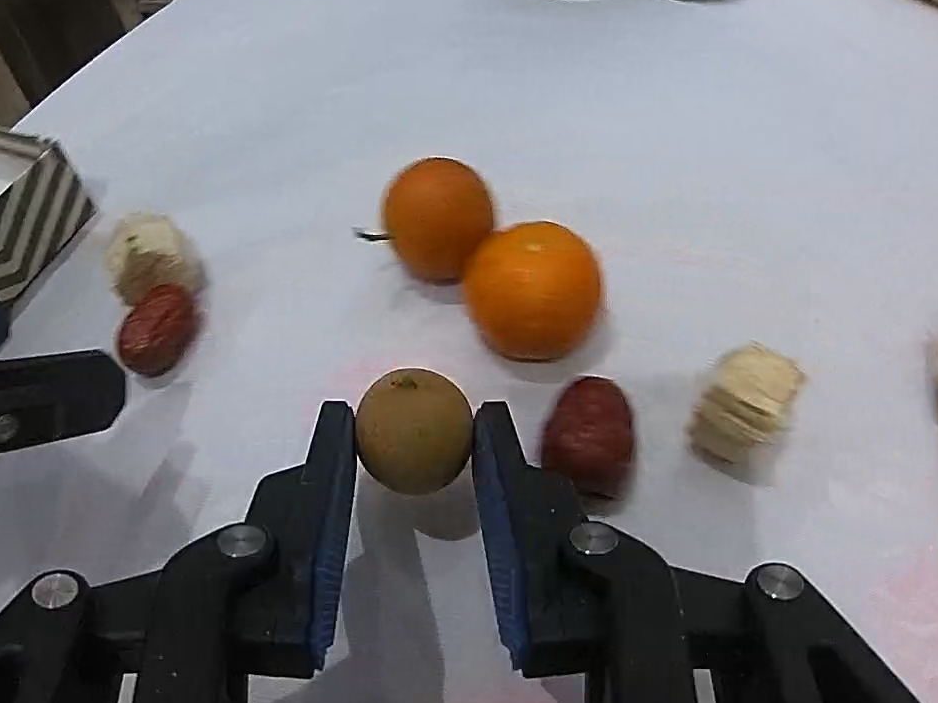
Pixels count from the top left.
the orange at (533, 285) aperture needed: 3 centimetres
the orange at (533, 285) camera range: 14 centimetres
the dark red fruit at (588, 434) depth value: 12 centimetres
